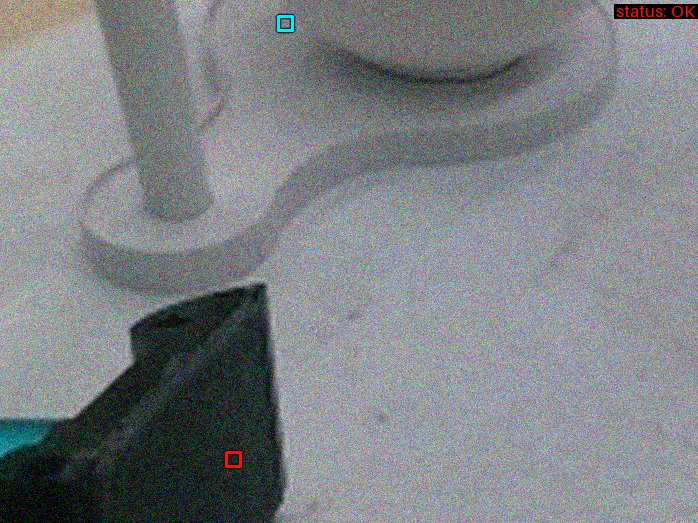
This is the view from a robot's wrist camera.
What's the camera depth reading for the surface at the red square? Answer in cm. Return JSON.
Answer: {"value_cm": 9.8}
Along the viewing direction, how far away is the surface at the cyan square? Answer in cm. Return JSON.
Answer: {"value_cm": 40.3}
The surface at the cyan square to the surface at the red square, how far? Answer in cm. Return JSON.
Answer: {"value_cm": 32.6}
